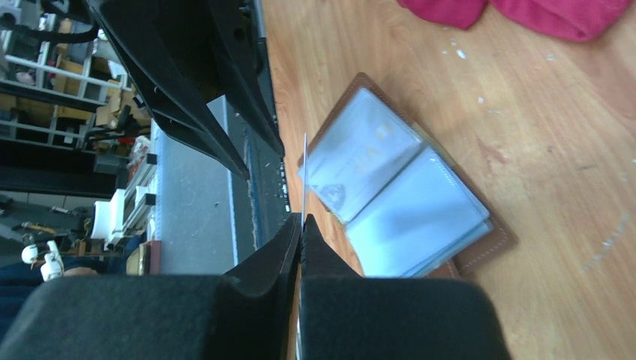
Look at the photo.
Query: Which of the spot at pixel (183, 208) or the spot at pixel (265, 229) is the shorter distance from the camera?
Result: spot at pixel (265, 229)
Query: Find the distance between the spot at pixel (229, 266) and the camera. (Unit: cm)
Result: 42.9
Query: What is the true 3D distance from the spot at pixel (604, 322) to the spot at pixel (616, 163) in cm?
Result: 7.3
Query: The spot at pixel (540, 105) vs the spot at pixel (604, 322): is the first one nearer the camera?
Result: No.
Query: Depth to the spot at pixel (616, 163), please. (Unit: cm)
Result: 15.0
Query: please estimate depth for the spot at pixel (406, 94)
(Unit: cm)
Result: 24.9
